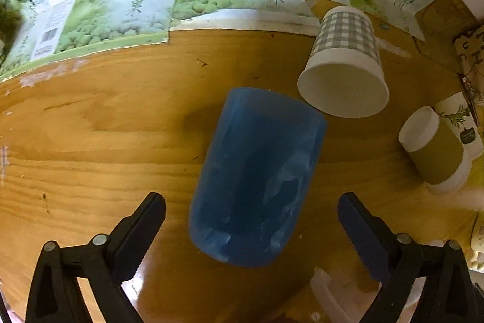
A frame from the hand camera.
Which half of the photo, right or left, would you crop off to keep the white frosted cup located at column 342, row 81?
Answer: left
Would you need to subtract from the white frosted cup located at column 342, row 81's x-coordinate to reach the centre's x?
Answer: yes
